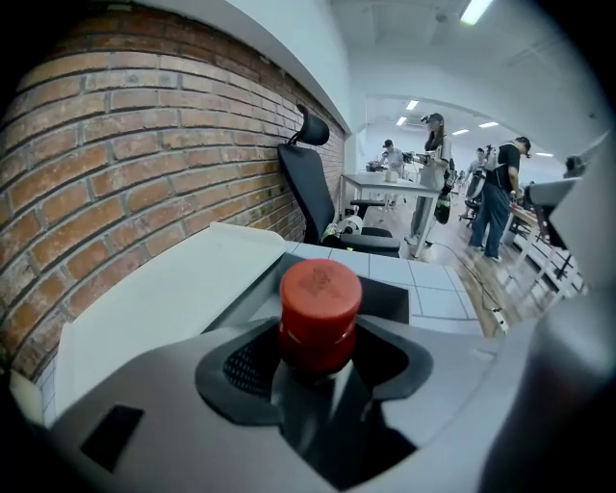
Q1. Give me the depth of the spot at [333, 186]. No need to be exact.
A1. roughly 1771 millimeters

Q2. Estimate depth: the small bottle at [320, 311]. No need to be exact.
A2. roughly 49 millimeters

Q3. What distance is the open box at [387, 301] from the camera at? No need to be exact.
A3. roughly 115 millimeters

Q4. Who's closer to the camera, the spot at [277, 164] or the spot at [335, 357]?
A4. the spot at [335, 357]

